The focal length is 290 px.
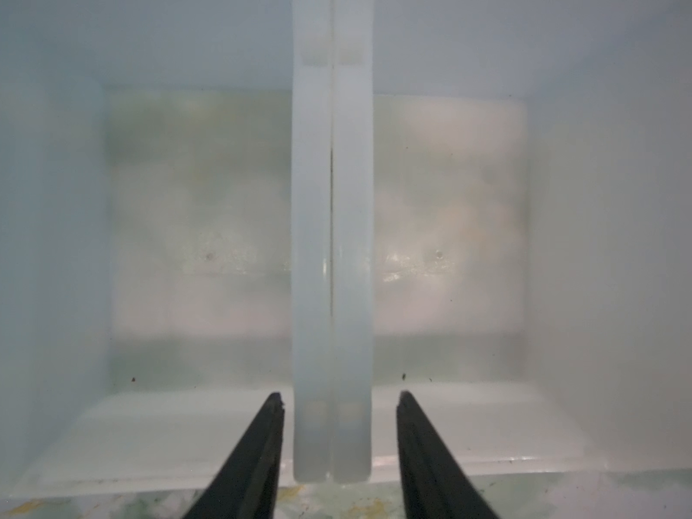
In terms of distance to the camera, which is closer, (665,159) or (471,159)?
(665,159)

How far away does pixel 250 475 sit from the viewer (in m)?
0.066

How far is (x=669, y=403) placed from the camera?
0.102 metres

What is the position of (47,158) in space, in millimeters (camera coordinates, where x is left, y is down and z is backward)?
(114, -36, -105)

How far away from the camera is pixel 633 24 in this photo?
0.096m

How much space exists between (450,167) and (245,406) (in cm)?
15.5

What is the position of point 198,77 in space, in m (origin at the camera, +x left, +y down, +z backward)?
(0.069, -0.080, -0.128)

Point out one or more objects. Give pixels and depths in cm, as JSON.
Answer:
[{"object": "white translucent plastic bins", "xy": [332, 225], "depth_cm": 7.5}]

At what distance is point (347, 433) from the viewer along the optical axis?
0.262 ft

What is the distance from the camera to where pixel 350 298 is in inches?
3.03

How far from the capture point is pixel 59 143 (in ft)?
0.362

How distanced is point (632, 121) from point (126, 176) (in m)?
0.218

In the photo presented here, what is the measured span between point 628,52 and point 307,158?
0.128 m

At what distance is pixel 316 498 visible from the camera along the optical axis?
16.5cm

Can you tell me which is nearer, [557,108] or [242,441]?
[242,441]

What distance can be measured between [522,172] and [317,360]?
147 mm

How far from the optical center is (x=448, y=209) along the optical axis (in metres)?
0.156
